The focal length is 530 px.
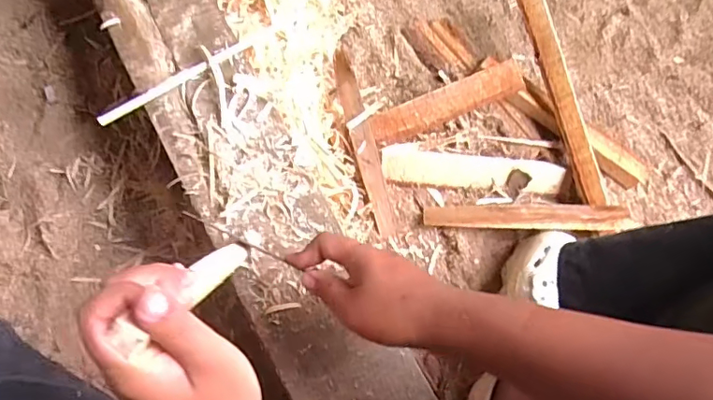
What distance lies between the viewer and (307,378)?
1.583 ft

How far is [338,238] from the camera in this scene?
1.372ft

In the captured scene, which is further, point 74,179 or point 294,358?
point 74,179

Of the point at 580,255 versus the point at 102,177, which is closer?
the point at 580,255

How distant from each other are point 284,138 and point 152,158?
0.682 ft

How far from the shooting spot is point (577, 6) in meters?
0.736

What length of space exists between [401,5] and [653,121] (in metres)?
0.368

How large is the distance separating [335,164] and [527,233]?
24.7 centimetres

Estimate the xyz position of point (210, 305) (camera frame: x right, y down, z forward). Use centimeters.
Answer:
(-17.2, 12.5, 63.1)

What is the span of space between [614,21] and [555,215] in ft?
1.009

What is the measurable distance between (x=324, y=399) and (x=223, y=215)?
0.642 ft

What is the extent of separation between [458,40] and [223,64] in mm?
316

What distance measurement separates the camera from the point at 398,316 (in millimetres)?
360

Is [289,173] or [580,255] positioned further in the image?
[289,173]

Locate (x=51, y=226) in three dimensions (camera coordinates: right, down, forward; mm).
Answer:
(-371, 33, 650)

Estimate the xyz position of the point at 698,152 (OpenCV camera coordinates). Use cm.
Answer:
(44.0, -6.1, 68.5)

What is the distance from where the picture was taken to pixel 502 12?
2.397 ft

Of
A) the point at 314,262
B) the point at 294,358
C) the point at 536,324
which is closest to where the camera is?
the point at 536,324

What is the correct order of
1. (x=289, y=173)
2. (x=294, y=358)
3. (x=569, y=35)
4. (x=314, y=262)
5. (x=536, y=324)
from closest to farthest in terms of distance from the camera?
(x=536, y=324), (x=314, y=262), (x=294, y=358), (x=289, y=173), (x=569, y=35)

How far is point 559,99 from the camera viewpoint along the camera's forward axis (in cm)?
64.6

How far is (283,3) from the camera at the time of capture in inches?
26.48

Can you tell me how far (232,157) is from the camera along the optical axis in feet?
1.756

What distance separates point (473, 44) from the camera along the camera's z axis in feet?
2.342
